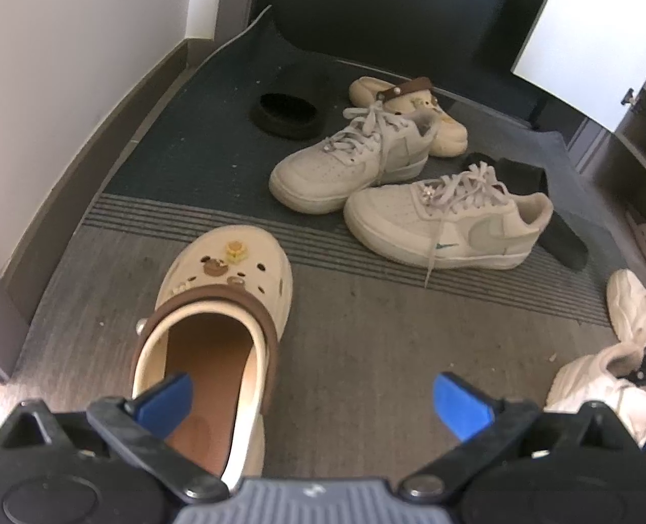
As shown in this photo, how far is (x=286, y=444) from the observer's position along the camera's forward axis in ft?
0.895

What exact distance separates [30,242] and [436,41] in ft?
3.190

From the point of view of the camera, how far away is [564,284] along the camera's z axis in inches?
20.00

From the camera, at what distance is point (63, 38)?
247 millimetres

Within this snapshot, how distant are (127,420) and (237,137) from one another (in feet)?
1.670

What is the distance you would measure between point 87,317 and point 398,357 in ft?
0.977

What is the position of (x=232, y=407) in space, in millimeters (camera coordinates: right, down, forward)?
(-60, 95, 231)

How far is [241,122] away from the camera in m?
0.557

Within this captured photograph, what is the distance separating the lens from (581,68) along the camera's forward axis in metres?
0.663

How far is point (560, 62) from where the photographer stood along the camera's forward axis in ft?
2.182

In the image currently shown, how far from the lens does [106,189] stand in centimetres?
40.4

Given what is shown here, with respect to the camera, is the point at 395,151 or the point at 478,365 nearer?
the point at 478,365

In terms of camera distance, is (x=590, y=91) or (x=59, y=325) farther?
(x=590, y=91)

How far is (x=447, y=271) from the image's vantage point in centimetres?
45.0

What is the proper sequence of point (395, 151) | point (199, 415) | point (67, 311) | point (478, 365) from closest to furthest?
point (199, 415) < point (67, 311) < point (478, 365) < point (395, 151)

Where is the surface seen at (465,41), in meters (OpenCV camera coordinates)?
(0.374, -0.591, 0.827)

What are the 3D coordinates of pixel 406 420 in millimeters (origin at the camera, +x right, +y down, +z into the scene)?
(75, 141, 311)

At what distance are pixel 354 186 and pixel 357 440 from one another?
28.7 centimetres

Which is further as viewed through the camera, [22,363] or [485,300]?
[485,300]

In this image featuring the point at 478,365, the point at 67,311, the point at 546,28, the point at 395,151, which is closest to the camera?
the point at 67,311

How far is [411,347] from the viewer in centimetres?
36.5

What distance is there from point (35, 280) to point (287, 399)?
0.262 metres

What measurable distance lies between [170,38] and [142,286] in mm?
508
